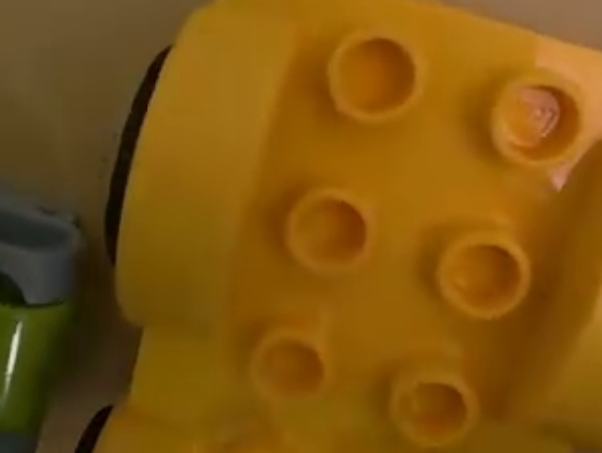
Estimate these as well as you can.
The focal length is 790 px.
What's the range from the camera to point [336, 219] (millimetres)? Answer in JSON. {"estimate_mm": 77}
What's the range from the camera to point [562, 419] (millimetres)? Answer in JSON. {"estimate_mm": 76}
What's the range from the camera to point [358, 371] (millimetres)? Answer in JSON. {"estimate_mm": 81}
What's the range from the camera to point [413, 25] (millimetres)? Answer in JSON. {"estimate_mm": 76}
